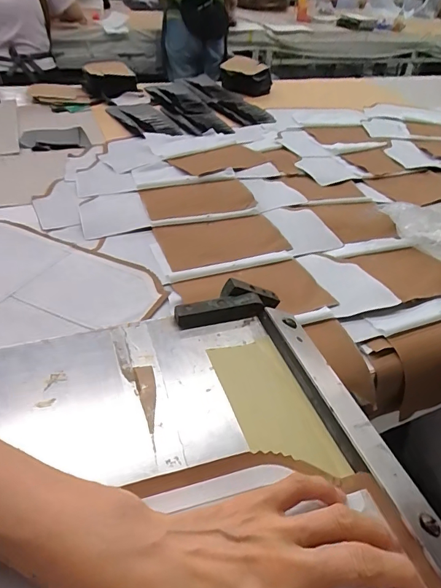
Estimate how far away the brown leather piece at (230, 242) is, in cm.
69.5
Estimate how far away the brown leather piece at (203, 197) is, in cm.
79.2
